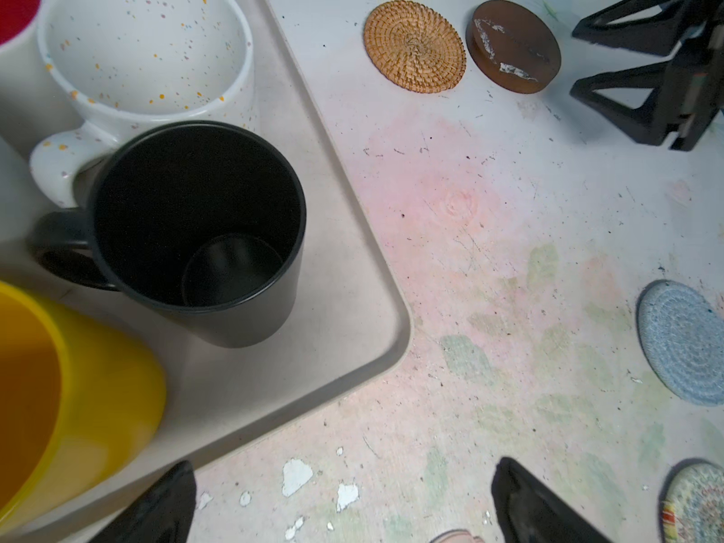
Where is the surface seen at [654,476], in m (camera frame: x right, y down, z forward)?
(0.236, 0.155, 0.251)

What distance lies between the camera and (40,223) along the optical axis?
0.121 m

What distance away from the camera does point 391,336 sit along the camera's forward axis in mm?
225

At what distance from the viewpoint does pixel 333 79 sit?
29.3 cm

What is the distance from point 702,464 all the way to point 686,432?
23 mm

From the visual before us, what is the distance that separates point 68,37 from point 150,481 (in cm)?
21.6

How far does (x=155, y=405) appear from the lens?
154mm

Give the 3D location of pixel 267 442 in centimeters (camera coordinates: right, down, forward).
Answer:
(-6.1, 10.3, 18.5)

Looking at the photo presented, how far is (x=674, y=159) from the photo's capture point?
0.387m

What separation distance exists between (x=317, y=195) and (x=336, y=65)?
0.134 m

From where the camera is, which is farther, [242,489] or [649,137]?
[649,137]

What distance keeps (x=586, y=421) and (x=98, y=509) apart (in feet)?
1.122

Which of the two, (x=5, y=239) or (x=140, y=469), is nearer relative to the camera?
(x=5, y=239)

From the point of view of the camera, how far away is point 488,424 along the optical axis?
22.8 centimetres

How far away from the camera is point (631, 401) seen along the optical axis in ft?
0.881

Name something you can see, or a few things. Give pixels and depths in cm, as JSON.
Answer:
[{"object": "black cup", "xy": [202, 225], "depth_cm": 18.8}, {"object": "tray", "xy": [343, 291], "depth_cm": 22.7}]

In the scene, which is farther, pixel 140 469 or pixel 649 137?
pixel 649 137

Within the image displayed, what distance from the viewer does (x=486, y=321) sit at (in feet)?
0.836
